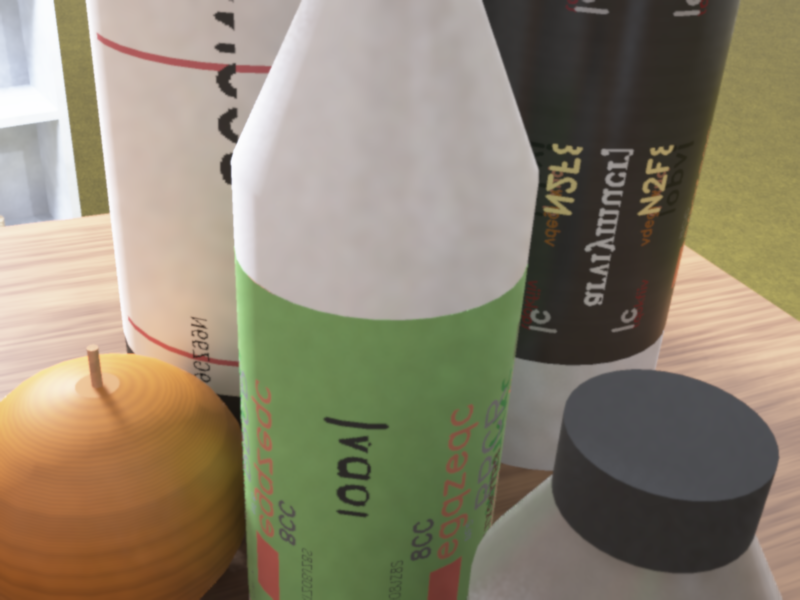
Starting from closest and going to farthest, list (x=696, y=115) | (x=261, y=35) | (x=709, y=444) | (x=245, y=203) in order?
1. (x=709, y=444)
2. (x=245, y=203)
3. (x=261, y=35)
4. (x=696, y=115)

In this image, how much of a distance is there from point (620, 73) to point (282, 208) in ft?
0.365

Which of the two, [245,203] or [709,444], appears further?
[245,203]

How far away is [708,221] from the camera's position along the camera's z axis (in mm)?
2033

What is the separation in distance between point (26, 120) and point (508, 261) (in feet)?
5.262

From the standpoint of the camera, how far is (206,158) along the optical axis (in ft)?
0.714

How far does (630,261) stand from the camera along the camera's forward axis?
0.847 ft

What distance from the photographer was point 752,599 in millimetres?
133

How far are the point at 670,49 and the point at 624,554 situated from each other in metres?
0.144

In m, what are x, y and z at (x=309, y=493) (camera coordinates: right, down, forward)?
(-0.018, 0.038, 0.184)

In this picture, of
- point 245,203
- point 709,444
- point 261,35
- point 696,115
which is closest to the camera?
point 709,444

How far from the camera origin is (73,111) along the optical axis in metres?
2.424

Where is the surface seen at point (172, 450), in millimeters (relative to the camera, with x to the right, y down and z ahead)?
(-50, 33, 206)

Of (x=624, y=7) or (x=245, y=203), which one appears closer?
(x=245, y=203)

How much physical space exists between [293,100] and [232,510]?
10.5cm

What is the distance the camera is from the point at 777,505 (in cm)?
28.4

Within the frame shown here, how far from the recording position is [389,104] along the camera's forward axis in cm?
15.0

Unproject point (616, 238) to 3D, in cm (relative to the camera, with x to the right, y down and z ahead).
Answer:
(5.9, -1.7, 25.3)

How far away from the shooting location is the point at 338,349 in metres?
0.165

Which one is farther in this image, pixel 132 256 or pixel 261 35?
pixel 132 256

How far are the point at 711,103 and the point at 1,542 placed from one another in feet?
0.672

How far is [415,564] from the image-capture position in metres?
0.193

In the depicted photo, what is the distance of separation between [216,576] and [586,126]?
143mm
